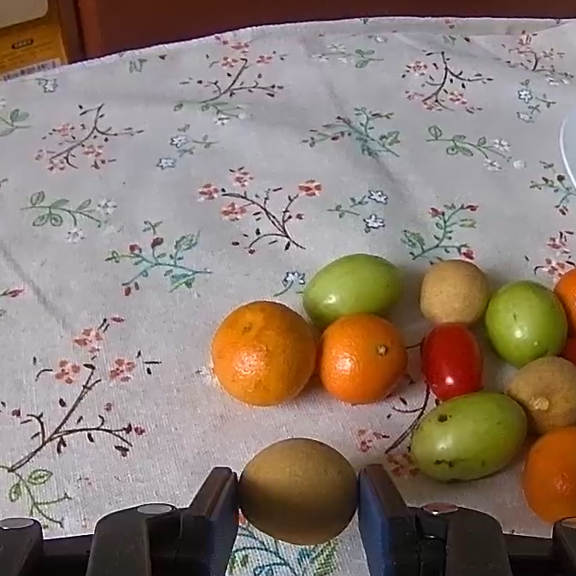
Query: Distance from camera: which is greater, the orange located at (261, 344) or the brown round fruit located at (299, 491)?
Result: the orange
Query: Can you estimate how wide the orange located at (261, 344) actually is?
Result: about 1.3 inches
